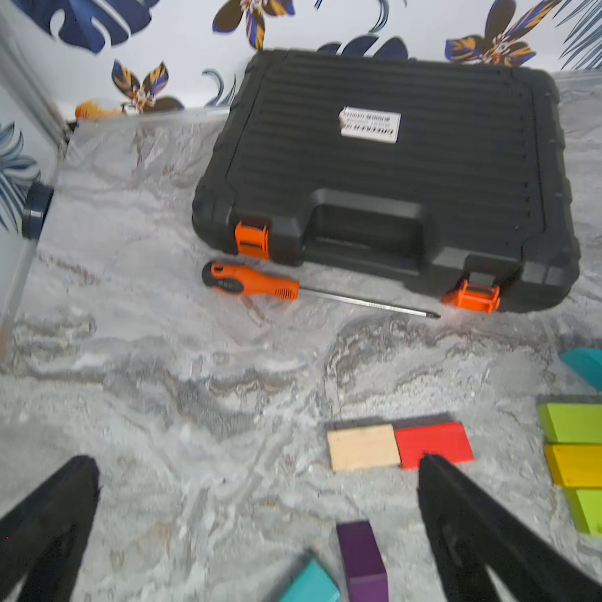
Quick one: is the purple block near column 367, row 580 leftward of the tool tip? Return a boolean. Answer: False
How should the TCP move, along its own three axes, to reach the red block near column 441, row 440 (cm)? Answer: Move the gripper 16.0 centimetres to the right, 15.8 centimetres down and 14.2 centimetres forward.
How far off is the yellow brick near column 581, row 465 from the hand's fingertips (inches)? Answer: Around 13.1 inches, I'd say.
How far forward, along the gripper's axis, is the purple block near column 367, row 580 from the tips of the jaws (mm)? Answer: Roughly 69 millimetres ahead of the tips.
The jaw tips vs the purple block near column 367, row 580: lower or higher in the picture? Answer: In the picture, the jaw tips appear higher than the purple block near column 367, row 580.
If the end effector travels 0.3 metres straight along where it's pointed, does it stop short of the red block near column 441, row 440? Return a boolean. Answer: False
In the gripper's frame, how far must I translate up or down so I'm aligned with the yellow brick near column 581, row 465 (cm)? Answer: The gripper should go 16.1 centimetres down.
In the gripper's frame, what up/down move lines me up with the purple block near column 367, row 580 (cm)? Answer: Go 21.0 centimetres down.
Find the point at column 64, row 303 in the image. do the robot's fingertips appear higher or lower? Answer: The robot's fingertips are lower in the image.
